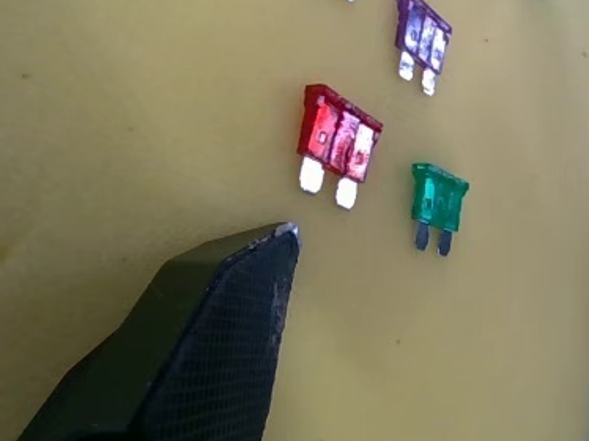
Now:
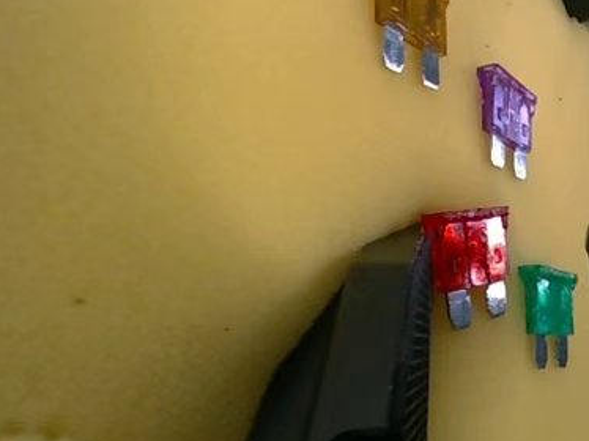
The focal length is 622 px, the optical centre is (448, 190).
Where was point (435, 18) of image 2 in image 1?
out of view
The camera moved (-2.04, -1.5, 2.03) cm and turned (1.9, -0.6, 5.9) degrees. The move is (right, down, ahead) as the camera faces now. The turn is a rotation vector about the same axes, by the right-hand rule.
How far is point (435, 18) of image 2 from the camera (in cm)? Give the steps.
Match in image 1: out of view, so can't triangulate
Depth by eye ≈ 11.3 cm
